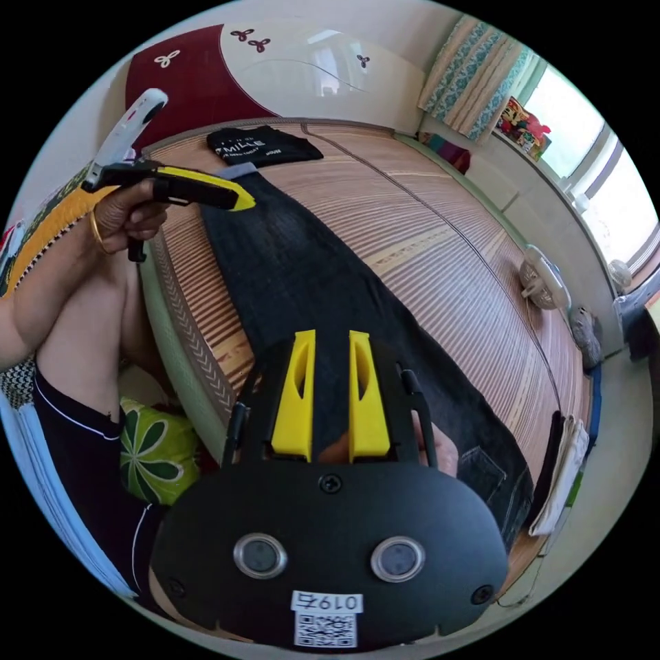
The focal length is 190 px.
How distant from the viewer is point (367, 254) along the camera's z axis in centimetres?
44.9

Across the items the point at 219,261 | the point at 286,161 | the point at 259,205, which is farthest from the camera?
the point at 286,161

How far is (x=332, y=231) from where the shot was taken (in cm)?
44.8

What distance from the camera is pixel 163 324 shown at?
31.8 centimetres

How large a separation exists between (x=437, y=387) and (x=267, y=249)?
1.545 feet

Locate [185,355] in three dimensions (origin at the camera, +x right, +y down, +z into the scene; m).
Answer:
(-0.286, 0.042, 0.307)

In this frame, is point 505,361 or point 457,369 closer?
point 457,369

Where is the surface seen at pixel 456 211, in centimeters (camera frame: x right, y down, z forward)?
(63.3, -62.7, 75.2)

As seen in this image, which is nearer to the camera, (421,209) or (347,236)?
(347,236)

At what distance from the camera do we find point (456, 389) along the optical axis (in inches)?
14.29

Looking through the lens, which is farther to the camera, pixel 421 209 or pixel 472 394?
pixel 421 209

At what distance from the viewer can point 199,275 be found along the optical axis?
13.81 inches

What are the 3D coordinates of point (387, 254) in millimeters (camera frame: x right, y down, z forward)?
(142, -206, 468)

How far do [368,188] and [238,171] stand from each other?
0.466 m

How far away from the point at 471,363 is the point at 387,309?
0.275m

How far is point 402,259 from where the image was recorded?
1.561ft

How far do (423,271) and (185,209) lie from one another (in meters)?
0.721

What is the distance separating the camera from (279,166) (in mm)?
562

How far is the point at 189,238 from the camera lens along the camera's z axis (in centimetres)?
37.4

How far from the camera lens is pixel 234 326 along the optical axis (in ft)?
1.106

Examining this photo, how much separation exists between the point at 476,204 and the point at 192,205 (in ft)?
5.397

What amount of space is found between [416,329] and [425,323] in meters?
0.053

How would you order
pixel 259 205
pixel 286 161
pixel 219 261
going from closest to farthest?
pixel 219 261
pixel 259 205
pixel 286 161
